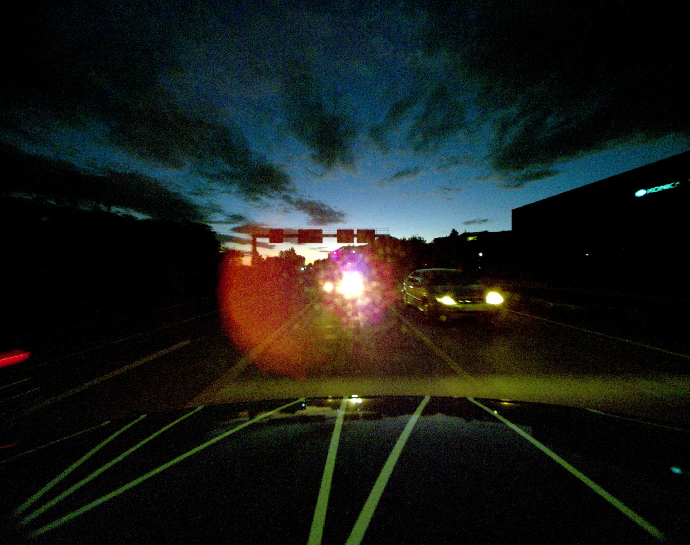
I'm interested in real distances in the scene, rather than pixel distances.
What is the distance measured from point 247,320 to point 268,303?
441 cm

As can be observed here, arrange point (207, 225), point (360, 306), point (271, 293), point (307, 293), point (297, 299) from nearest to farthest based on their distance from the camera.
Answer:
point (360, 306), point (297, 299), point (307, 293), point (271, 293), point (207, 225)

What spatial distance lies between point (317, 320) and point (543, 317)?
6.90 meters

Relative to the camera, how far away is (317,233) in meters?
38.8

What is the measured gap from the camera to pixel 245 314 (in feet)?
32.1

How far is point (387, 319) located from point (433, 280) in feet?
9.25

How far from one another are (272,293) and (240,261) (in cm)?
2161

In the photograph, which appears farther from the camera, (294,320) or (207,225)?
(207,225)

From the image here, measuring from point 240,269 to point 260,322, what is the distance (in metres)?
32.3

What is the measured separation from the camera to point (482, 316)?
5904mm

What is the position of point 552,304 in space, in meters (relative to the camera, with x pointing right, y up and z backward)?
(6.38, -0.91, -7.52)

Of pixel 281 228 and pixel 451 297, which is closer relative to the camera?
pixel 451 297

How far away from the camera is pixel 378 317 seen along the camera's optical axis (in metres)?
8.18

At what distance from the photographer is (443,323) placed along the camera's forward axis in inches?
272

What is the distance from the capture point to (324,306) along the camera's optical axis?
1112 cm

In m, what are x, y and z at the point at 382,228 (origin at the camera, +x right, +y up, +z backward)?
(5.76, 7.53, -38.94)

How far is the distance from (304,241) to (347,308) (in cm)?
3058

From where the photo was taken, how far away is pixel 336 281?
1259 centimetres

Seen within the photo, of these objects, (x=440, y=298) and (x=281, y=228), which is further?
(x=281, y=228)

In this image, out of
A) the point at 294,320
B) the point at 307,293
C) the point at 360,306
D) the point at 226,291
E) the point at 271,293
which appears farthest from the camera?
the point at 226,291

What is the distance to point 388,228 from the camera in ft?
128

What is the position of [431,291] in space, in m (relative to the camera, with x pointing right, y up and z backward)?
(2.43, -0.46, -6.89)

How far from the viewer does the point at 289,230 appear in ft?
126
